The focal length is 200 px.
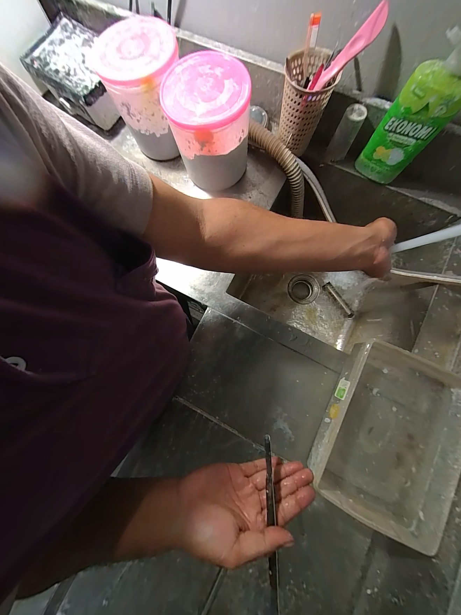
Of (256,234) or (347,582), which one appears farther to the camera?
(347,582)

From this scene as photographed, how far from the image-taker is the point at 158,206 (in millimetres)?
209

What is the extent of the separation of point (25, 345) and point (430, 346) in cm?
60.9

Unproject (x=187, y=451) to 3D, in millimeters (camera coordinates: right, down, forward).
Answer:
(-81, 271, 382)

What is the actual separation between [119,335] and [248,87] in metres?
0.454

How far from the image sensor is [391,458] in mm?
373

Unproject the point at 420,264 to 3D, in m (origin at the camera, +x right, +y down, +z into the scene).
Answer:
(0.475, -0.108, 0.505)

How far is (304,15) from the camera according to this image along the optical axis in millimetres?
349

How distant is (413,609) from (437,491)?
16.6 centimetres

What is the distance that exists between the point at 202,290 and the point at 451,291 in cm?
53.7

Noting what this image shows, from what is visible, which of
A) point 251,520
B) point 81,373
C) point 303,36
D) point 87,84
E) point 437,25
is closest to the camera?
point 81,373

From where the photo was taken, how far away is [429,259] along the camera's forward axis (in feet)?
1.607

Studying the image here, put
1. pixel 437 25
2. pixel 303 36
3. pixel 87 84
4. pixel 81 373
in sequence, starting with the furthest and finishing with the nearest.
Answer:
pixel 87 84 → pixel 303 36 → pixel 437 25 → pixel 81 373

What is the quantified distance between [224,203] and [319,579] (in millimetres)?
615

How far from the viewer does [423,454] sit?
14.55 inches

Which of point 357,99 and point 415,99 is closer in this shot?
point 415,99

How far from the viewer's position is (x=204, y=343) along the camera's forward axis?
1.422 ft

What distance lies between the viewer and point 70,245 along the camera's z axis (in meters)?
0.151

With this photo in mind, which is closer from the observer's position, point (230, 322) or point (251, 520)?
point (251, 520)

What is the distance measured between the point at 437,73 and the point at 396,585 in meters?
0.803

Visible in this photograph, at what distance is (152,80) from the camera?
14.43 inches

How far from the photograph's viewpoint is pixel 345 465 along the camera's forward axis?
37.1 cm

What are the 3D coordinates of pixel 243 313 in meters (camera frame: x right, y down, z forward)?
(0.028, 0.013, 0.444)
